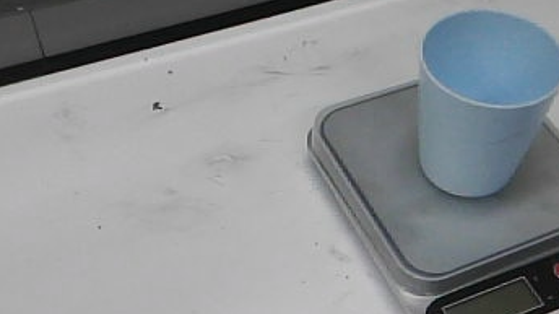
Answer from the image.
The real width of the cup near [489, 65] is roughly 0.068 m.
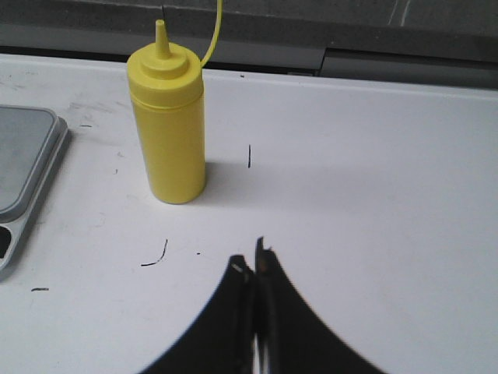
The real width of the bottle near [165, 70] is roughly 0.059 m.
